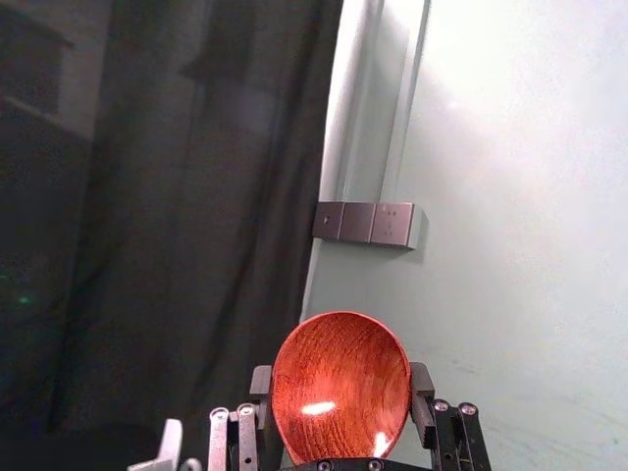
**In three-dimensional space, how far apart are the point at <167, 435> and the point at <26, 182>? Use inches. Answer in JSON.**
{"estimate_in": 22.6}

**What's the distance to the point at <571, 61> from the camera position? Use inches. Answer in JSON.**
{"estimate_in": 24.7}

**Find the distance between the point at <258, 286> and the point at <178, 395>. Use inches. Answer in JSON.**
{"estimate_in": 11.6}

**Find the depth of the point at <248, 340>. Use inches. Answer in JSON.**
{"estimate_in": 35.3}

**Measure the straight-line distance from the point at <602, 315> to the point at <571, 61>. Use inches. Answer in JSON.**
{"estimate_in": 16.1}

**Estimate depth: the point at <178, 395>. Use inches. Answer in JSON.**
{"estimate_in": 33.2}

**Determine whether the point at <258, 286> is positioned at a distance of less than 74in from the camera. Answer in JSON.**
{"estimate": true}

